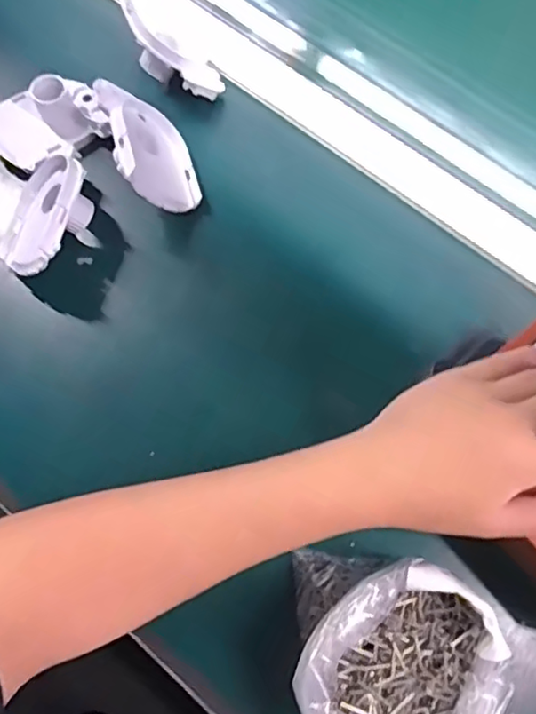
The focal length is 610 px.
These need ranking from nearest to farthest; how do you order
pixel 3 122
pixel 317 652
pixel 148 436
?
pixel 317 652
pixel 148 436
pixel 3 122

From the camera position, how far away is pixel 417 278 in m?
0.437

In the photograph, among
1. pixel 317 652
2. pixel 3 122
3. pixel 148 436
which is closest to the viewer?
pixel 317 652

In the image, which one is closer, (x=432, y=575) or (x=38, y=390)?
(x=432, y=575)

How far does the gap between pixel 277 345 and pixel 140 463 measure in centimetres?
12.1

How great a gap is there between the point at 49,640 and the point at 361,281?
0.293 metres

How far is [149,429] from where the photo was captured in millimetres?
405

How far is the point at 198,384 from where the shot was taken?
0.416 m

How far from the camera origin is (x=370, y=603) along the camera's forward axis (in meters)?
0.313

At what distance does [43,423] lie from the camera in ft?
1.352

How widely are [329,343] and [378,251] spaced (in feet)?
0.250

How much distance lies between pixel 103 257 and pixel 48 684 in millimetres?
317

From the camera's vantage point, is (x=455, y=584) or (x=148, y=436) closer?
(x=455, y=584)

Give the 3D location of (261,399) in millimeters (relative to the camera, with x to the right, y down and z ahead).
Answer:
(-4, 29, 424)

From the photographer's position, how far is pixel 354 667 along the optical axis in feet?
1.040

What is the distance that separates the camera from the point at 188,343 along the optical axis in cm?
42.2

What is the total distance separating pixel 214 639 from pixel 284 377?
18.0 cm

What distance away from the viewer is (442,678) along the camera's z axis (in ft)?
1.038

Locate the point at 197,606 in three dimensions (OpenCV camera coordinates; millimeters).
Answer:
(-47, 167, 413)

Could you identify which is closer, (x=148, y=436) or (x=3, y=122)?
(x=148, y=436)

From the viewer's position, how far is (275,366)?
0.427 m

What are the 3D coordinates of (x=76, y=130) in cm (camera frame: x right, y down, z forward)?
(-14.5, -17.3, 47.0)

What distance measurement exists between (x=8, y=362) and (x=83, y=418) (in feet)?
0.220
